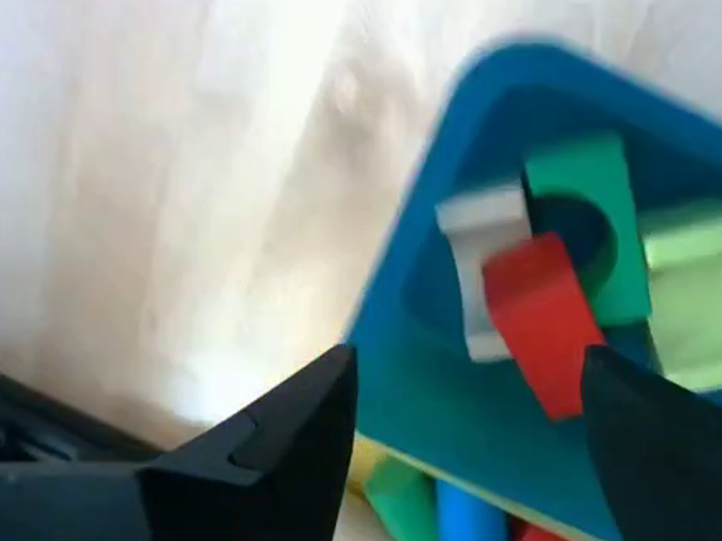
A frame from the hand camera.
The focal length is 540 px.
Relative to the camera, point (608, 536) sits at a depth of 169 millimetres.
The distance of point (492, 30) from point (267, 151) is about 96 millimetres.
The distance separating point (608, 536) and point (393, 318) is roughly 109 millimetres.
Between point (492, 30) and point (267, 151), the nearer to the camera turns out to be point (492, 30).
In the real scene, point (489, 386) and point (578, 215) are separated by 77 millimetres, point to point.
